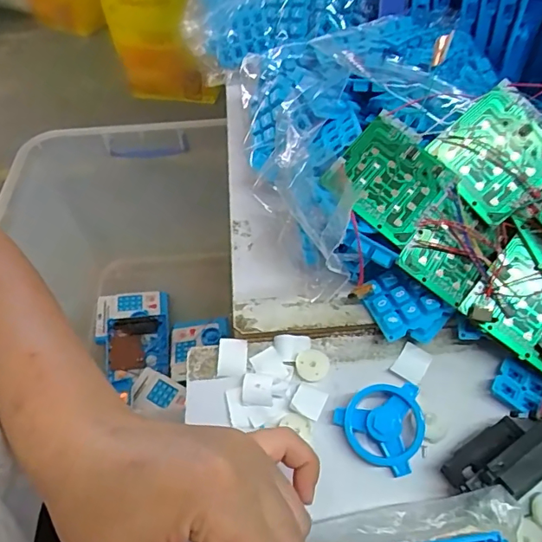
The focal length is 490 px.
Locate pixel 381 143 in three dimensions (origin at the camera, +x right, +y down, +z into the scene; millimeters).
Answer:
(76, -88, 339)

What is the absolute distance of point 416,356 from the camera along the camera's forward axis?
1.130 feet

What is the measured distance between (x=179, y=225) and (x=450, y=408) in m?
1.000

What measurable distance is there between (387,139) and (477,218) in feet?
0.271

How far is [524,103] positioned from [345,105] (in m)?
0.134

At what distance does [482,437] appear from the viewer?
29.8 centimetres

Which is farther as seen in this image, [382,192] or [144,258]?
[144,258]

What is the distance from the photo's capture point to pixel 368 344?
0.357 metres

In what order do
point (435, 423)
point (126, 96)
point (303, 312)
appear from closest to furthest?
point (435, 423)
point (303, 312)
point (126, 96)

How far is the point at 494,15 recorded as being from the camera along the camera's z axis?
46.9cm

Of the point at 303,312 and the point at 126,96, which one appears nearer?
the point at 303,312

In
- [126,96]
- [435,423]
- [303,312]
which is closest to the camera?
[435,423]

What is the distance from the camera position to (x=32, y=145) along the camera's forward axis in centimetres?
97.3

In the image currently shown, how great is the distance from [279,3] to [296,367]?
0.387 metres

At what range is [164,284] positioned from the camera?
1.258 meters

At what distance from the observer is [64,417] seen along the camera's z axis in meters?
0.219

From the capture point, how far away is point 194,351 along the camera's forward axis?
0.357 meters

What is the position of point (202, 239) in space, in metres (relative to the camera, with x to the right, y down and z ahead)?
(-0.174, -0.080, 1.236)

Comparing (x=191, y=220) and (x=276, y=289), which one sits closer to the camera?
(x=276, y=289)

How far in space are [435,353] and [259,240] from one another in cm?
16.2

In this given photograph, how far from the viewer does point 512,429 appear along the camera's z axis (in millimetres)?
294

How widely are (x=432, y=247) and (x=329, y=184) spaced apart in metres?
0.081

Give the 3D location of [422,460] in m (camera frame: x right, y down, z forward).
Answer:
(0.094, 0.118, 0.306)
